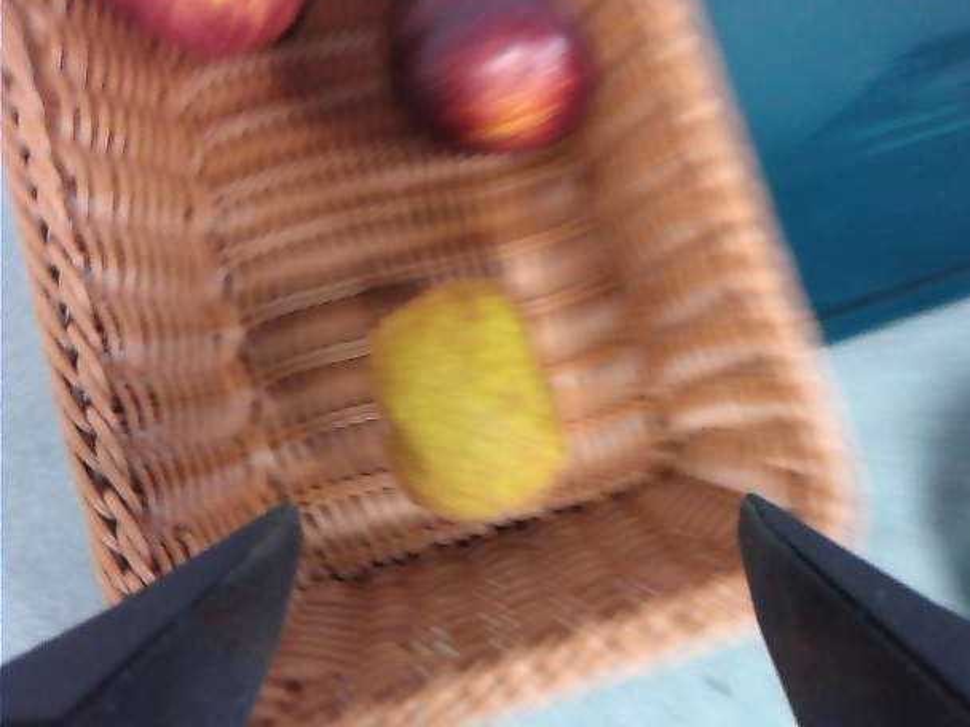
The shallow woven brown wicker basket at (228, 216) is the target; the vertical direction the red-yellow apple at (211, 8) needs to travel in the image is down.
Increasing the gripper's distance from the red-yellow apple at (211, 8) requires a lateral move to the right.
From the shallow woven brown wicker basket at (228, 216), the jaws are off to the right as seen in the photo.
